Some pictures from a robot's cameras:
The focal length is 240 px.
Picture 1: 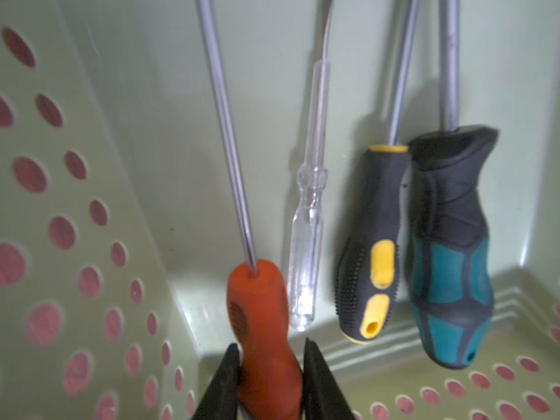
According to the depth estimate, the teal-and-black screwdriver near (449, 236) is ten centimetres from the camera.
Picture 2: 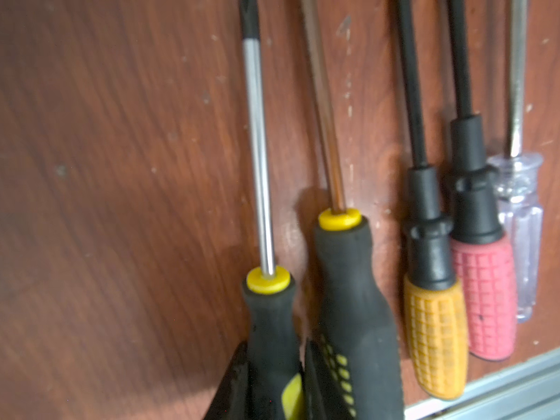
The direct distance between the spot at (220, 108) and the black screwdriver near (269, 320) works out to six centimetres.
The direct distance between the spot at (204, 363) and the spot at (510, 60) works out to fifteen centimetres.
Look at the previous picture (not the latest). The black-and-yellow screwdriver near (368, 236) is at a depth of ten centimetres.
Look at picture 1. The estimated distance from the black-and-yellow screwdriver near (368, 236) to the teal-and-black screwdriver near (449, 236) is three centimetres.
